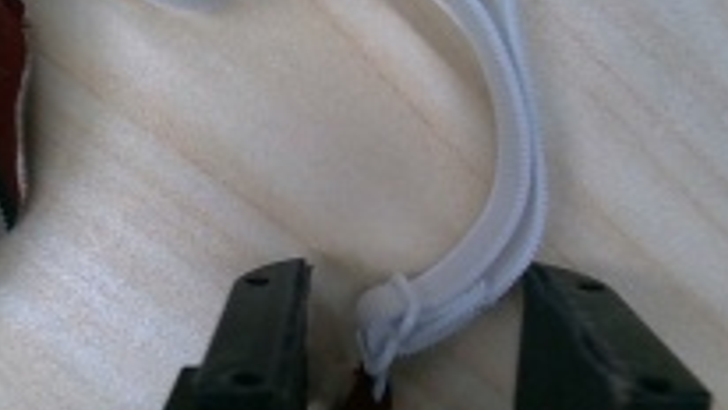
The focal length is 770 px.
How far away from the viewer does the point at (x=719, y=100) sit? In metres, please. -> The point at (x=719, y=100) sits about 0.109 metres away.
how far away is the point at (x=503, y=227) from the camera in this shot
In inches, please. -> About 4.2 inches from the camera.
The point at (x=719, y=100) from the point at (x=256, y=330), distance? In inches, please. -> They're about 2.9 inches apart.
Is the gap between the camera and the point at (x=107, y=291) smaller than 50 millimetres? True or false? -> false
